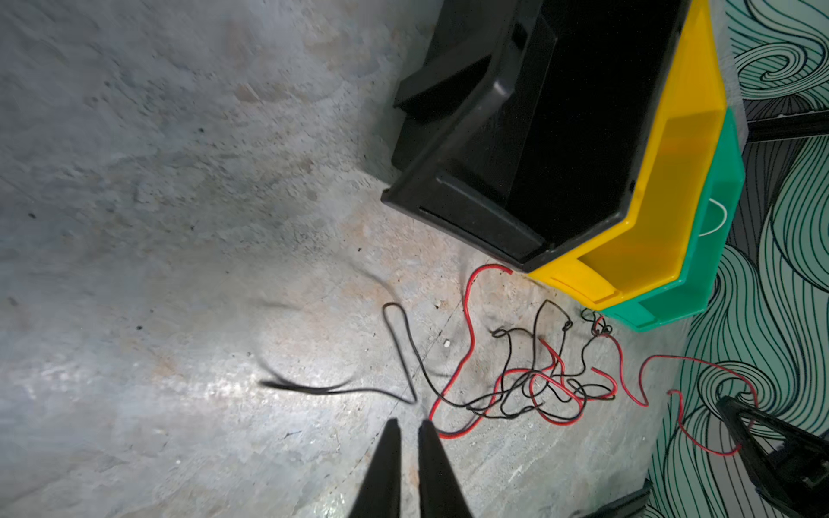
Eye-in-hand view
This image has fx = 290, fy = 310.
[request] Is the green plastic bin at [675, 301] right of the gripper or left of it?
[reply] right
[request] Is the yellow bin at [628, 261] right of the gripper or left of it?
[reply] right
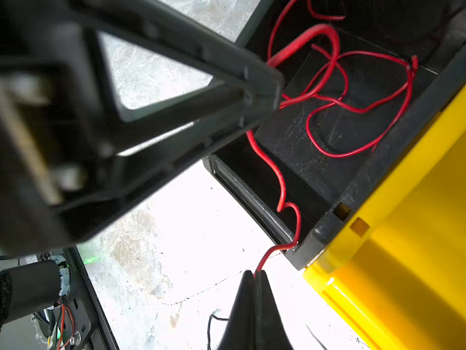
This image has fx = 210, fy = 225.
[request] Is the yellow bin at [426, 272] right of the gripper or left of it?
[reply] right
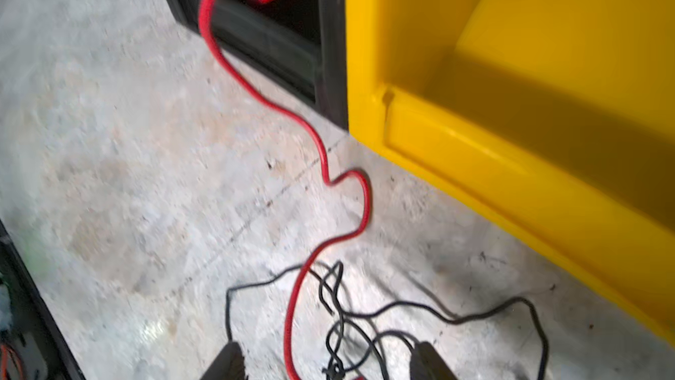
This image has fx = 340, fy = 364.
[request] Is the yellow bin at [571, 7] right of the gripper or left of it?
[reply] right
